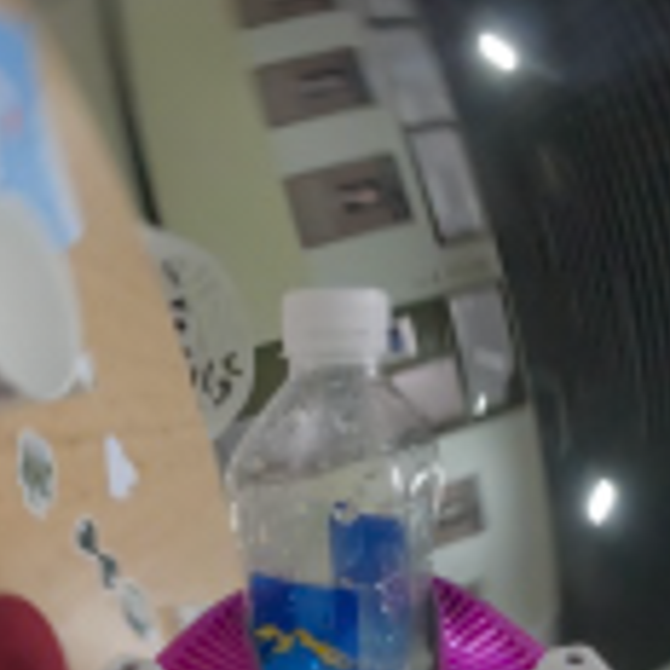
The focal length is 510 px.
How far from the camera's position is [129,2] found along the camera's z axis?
3462 mm

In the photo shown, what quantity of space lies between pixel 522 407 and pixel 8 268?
417.6cm

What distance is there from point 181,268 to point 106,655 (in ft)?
4.011

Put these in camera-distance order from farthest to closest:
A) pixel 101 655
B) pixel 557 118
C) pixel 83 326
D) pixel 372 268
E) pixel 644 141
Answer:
pixel 372 268 > pixel 557 118 > pixel 644 141 > pixel 83 326 > pixel 101 655

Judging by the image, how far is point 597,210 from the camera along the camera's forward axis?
95.86 inches

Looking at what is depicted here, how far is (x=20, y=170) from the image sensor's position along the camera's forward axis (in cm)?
39.6

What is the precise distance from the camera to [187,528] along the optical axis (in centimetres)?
59.0

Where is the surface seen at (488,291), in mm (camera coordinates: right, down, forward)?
(1213, -364, 3905)

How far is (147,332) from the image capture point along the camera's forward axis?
0.684 meters

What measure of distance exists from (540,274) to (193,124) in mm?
2799

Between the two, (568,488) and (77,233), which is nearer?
(77,233)

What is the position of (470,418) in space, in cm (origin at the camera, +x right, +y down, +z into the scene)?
(110.9, 66.9, 399.0)

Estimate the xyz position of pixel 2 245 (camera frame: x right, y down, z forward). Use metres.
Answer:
(-0.156, -0.047, 0.198)

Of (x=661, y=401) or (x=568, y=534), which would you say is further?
(x=568, y=534)

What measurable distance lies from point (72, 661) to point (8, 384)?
0.708 feet

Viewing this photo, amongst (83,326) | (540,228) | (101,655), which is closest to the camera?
(101,655)

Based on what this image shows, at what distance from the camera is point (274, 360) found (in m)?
3.795

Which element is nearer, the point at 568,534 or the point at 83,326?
the point at 83,326

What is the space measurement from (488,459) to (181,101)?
3.831 m

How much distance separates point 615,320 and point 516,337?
4.544 ft

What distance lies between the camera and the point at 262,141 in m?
3.659

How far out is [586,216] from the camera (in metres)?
2.562

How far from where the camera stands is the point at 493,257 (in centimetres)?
384.3
